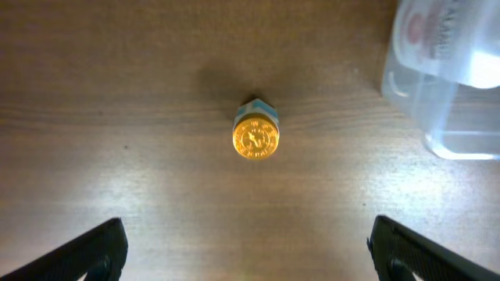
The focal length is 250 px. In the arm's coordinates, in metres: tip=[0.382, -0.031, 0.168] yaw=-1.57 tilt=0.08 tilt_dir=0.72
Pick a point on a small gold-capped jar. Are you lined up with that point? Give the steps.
Small gold-capped jar: at (255, 131)
Where the gripper would land: (257, 123)
Offset right in the picture: about -0.001 m
Offset up in the picture: about -0.008 m
Picture right, in the arm's axes = (cos(yaw), sin(yaw)) = (cos(-1.57), sin(-1.57)) = (0.001, -1.000)
Picture up, in the arm's axes = (-sin(yaw), cos(yaw)) = (1.000, 0.001)
Move = offset right * picture right + offset up * picture up = -0.001 * (0.001, -1.000) + (-0.008) * (1.000, 0.001) = (-0.008, 0.001) m
Target = tip + move = (0.382, -0.031) + (-0.008, 0.001) = (0.374, -0.030) m
Length of the move = sqrt((-0.008)^2 + 0.001^2) = 0.008 m
Lined up (within 0.02 m)? 0.008 < 0.02, so yes
